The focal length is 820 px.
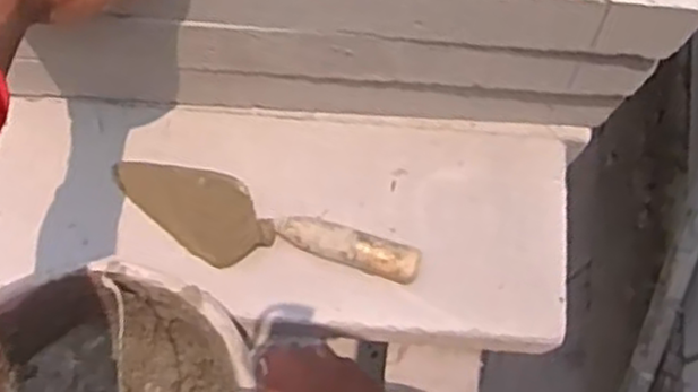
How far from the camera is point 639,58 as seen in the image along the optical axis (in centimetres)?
67.8

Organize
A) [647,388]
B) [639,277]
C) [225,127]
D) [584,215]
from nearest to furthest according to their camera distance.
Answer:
[225,127], [647,388], [639,277], [584,215]

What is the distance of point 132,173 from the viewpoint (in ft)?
2.438

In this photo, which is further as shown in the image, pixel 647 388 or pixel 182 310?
pixel 647 388

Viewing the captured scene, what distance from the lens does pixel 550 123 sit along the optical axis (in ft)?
2.634

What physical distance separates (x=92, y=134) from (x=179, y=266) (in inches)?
6.07

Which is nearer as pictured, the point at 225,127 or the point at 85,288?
the point at 85,288

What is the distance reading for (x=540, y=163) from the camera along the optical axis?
0.799 m

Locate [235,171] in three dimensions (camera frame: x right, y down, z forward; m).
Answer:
(-0.109, -0.023, 0.784)

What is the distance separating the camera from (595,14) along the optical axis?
615mm

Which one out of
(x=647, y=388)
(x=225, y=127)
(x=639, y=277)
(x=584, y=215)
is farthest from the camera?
(x=584, y=215)

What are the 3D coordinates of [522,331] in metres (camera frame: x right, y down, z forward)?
(0.156, 0.124, 0.743)

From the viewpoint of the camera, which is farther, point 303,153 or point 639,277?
point 639,277

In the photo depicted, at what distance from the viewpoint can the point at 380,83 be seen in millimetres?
741

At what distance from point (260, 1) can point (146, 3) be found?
0.287 feet

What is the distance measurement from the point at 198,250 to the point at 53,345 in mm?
155

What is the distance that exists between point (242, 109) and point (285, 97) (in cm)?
6.1

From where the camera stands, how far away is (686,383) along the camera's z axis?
0.867 metres

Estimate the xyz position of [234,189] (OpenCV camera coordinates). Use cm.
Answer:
(-10.0, -0.5, 71.4)

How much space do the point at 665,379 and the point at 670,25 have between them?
442mm

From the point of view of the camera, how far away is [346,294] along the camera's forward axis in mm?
745

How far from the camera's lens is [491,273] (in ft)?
2.502

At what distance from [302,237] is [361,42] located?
17.7 cm
